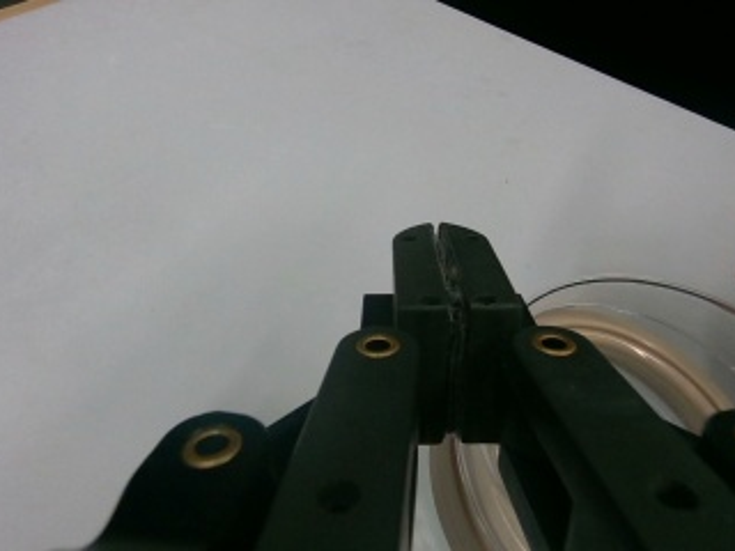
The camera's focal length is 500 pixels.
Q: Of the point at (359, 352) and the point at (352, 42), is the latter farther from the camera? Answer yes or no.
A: yes
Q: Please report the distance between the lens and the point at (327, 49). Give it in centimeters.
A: 38 cm
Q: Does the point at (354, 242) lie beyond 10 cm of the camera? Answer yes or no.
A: yes
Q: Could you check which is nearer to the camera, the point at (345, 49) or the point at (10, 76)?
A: the point at (10, 76)
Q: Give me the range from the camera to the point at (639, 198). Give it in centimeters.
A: 33 cm
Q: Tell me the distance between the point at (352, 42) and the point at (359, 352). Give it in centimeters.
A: 37 cm
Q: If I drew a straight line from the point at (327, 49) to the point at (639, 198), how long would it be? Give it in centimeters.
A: 25 cm
